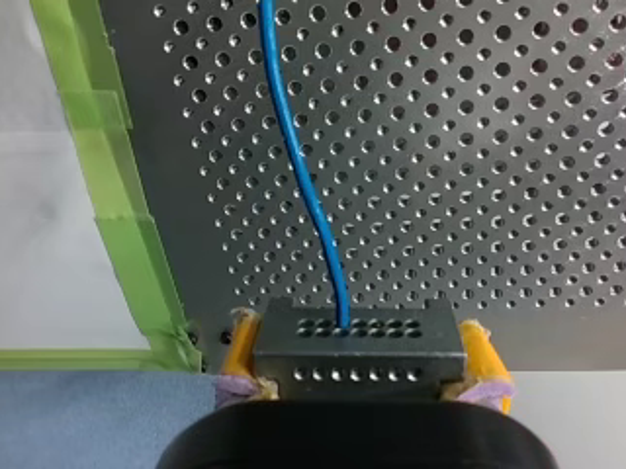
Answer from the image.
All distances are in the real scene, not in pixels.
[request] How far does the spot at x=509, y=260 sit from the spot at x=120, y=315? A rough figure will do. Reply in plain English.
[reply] The segment joining the spot at x=120, y=315 and the spot at x=509, y=260 has a length of 31 centimeters.
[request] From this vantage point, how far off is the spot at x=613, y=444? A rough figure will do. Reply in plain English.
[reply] From the lens, the spot at x=613, y=444 is about 56 centimeters away.
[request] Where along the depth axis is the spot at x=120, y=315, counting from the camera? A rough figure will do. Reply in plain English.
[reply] Along the camera's viewing axis, the spot at x=120, y=315 is 49 centimeters out.
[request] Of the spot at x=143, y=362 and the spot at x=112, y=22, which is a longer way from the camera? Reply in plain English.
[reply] Of the two, the spot at x=143, y=362 and the spot at x=112, y=22, the farther is the spot at x=143, y=362.
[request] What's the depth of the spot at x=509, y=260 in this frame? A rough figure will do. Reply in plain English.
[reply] In this image, the depth of the spot at x=509, y=260 is roughly 40 centimeters.
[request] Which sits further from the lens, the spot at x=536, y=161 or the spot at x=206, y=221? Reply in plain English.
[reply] As for the spot at x=206, y=221 and the spot at x=536, y=161, the farther away is the spot at x=206, y=221.
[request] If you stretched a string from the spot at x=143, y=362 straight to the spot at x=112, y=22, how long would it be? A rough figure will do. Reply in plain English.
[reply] As the crow flies, the spot at x=143, y=362 to the spot at x=112, y=22 is 28 centimeters.
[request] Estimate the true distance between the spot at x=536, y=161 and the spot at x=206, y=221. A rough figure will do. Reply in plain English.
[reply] The spot at x=536, y=161 and the spot at x=206, y=221 sit about 22 centimeters from each other.
